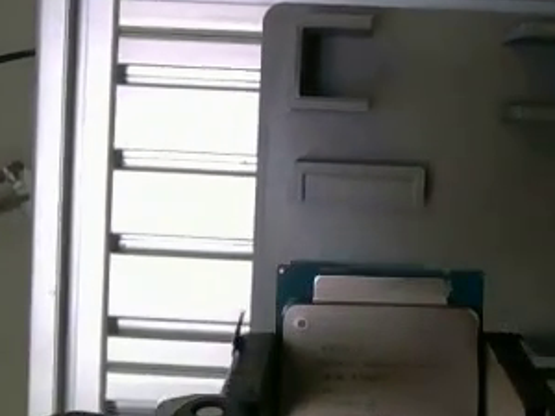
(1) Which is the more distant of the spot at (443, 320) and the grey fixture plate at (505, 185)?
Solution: The grey fixture plate at (505, 185).
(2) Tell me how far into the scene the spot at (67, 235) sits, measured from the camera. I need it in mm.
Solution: 354 millimetres.
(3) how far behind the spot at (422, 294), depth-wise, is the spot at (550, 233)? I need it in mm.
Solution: 165 millimetres.
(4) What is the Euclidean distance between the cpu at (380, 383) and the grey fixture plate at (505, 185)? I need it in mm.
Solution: 191 millimetres.
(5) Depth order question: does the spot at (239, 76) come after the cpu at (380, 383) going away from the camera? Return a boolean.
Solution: True
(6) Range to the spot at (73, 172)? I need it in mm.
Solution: 351 millimetres.
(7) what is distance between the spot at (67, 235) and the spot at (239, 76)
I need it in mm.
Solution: 111 millimetres.
